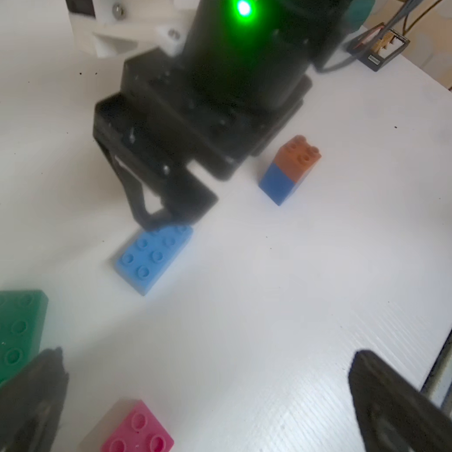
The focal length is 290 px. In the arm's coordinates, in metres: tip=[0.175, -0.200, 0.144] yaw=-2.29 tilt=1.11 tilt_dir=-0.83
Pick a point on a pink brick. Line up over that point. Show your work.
Pink brick: at (137, 435)
Spot straight below the gripper: (164, 396)
Offset right in the picture ≈ -0.016 m
Offset up in the picture ≈ -0.020 m
Picture right, in the arm's axes = (cos(yaw), sin(yaw)) = (cos(-2.29), sin(-2.29)) = (-0.659, -0.752)
Picture up, in the arm's axes = (-sin(yaw), cos(yaw)) = (0.752, -0.659)
Move = offset right × picture right + offset up × picture up = -0.016 × (-0.659, -0.752) + (-0.020) × (0.752, -0.659) = (-0.004, 0.025) m
Goal = tip + move = (0.175, -0.200) + (-0.004, 0.025) = (0.171, -0.175) m
Length of the move = √((-0.004)² + 0.025²) = 0.025 m
Lined up already (within 0.02 m)? 0.025 ≥ 0.02, so no
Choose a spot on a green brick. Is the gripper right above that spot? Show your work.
Green brick: at (3, 347)
Spot straight below the gripper: (164, 396)
Offset right in the picture ≈ -0.102 m
Offset up in the picture ≈ 0.021 m
Picture right, in the arm's axes = (cos(yaw), sin(yaw)) = (cos(-2.29), sin(-2.29)) = (-0.659, -0.752)
Picture up, in the arm's axes = (-sin(yaw), cos(yaw)) = (0.752, -0.659)
Move = offset right × picture right + offset up × picture up = -0.102 × (-0.659, -0.752) + 0.021 × (0.752, -0.659) = (0.083, 0.063) m
Goal = tip + move = (0.175, -0.200) + (0.083, 0.063) = (0.258, -0.137) m
Length of the move = √(0.083² + 0.063²) = 0.104 m
Lined up (within 0.02 m)? 0.104 ≥ 0.02, so no
